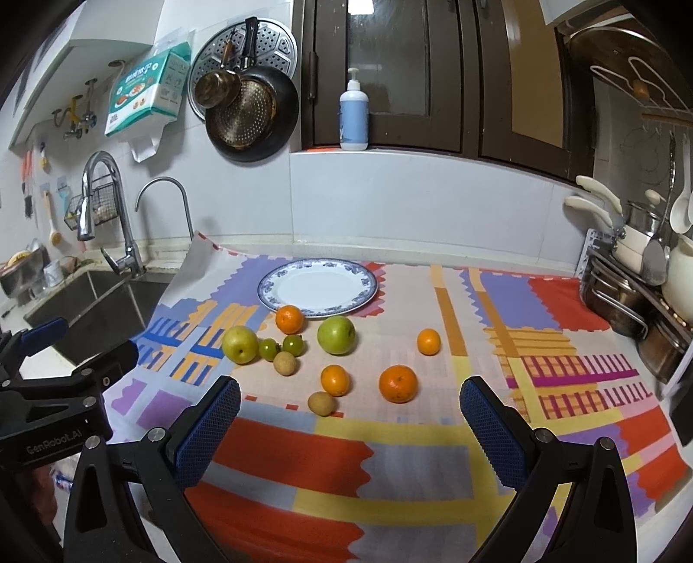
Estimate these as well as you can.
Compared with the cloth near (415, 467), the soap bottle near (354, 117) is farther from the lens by 23.7 centimeters.
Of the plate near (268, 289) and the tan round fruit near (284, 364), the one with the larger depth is the plate.
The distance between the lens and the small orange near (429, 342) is 32.9 centimeters.
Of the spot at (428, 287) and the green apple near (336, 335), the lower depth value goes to the green apple near (336, 335).
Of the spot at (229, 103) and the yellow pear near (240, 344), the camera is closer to the yellow pear near (240, 344).
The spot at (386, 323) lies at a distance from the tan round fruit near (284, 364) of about 17.1 centimeters.
